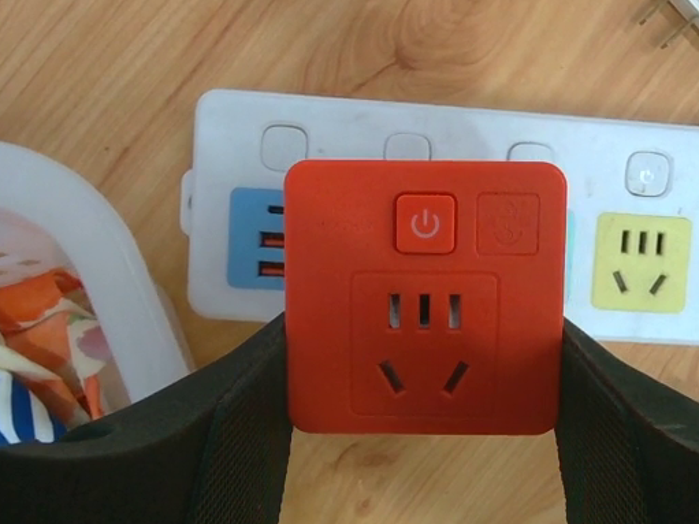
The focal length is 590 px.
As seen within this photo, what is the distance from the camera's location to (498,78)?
222 millimetres

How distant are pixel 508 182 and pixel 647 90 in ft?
0.468

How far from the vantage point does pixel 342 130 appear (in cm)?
20.0

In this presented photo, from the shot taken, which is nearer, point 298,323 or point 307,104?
point 298,323

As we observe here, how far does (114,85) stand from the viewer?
23.6 centimetres

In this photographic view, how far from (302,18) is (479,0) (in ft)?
0.224

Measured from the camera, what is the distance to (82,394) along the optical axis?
0.203 metres

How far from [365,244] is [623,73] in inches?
6.22

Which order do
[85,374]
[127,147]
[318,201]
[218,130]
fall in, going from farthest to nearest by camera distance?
[127,147]
[218,130]
[85,374]
[318,201]

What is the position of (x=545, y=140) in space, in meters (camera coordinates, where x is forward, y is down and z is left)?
(0.194, -0.042, -0.067)

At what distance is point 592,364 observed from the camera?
0.332 feet

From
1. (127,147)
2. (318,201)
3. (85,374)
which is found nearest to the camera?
(318,201)

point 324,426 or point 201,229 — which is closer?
point 324,426

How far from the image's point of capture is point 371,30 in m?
0.225

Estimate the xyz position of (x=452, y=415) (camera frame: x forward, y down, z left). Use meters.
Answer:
(0.124, 0.032, -0.022)

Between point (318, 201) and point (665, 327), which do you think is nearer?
point (318, 201)

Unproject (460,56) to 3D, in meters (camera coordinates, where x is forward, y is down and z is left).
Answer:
(0.223, -0.079, -0.043)

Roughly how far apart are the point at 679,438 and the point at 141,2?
236 millimetres

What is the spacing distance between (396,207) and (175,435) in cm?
6.2

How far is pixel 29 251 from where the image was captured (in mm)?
177

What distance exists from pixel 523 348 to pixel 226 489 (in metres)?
0.063

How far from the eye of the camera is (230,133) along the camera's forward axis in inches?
7.99

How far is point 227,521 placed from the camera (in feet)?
0.299
